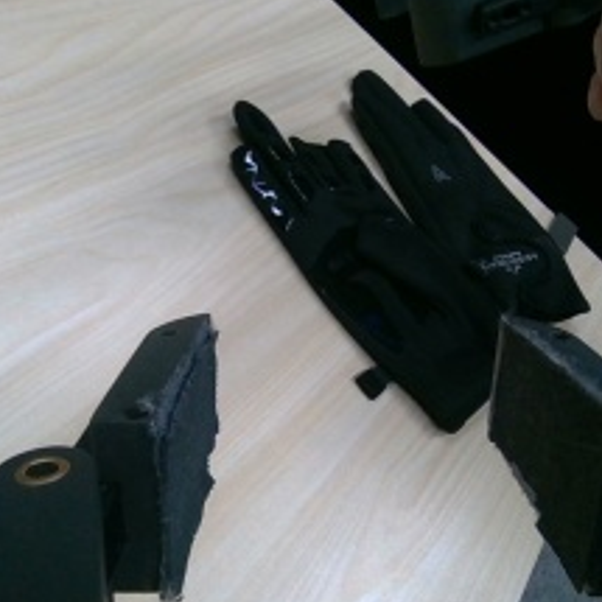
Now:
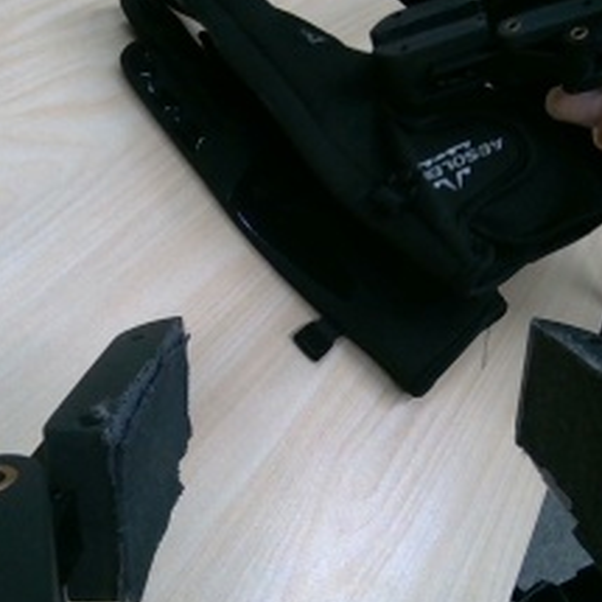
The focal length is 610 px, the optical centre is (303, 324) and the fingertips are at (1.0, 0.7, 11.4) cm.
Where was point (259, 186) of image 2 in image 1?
[333, 261]
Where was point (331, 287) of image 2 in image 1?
[386, 342]
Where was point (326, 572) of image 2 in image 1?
[376, 561]
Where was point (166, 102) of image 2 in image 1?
[265, 190]
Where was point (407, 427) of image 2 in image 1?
[442, 456]
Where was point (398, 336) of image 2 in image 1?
[437, 382]
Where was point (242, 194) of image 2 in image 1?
[320, 265]
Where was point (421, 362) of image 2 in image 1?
[455, 405]
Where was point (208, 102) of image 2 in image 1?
[297, 192]
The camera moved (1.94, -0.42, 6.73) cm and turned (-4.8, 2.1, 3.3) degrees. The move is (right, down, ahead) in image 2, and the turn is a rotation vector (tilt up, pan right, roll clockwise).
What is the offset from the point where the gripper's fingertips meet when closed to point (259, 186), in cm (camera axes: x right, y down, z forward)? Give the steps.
Same point in image 1: (333, 261)
Lens distortion: small
With the camera's turn undone = (333, 261) rotated by (4.8, -2.1, -3.3) degrees = (306, 208)
Shift in x = 306 − 259 = 47 px
Pixels from centre = 306 − 303 = 3 px
Depth = (focal length × move right − pixels from centre × move ahead) / shift = (610 × 1.94 − 3 × 6.73) / 47 = (1183.4 − 20.19) / 47 = 1163.21 / 47 = 24.7 cm
Right of the camera = (x − centre x) × depth / focal length = (259 − 303) × 24.7 / 610 = -1.8 cm
Down from the camera = (y − centre y) × depth / focal length = (186 − 324) × 24.7 / 610 = -5.6 cm
From the fingertips = (right, down, depth) − fingertips = (-1.8, -5.6, 24.7) − (1.0, 0.7, 11.4) = (-2.8, -6.3, 13.3) cm
Between the fingers? no
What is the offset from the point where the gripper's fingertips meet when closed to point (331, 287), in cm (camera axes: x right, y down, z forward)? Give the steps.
Same point in image 1: (386, 342)
Lens distortion: small
With the camera's turn undone = (386, 342) rotated by (4.8, -2.1, -3.3) degrees = (363, 287)
Shift in x = 363 − 331 = 32 px
Pixels from centre = 363 − 303 = 60 px
Depth = (focal length × move right − pixels from centre × move ahead) / shift = (610 × 1.94 − 60 × 6.73) / 32 = (1183.4 − 403.8) / 32 = 779.6 / 32 = 24.4 cm
Right of the camera = (x − centre x) × depth / focal length = (331 − 303) × 24.4 / 610 = 1.1 cm
Down from the camera = (y − centre y) × depth / focal length = (287 − 324) × 24.4 / 610 = -1.5 cm
From the fingertips = (right, down, depth) − fingertips = (1.1, -1.5, 24.4) − (1.0, 0.7, 11.4) = (0.1, -2.2, 13.0) cm
Between the fingers? no
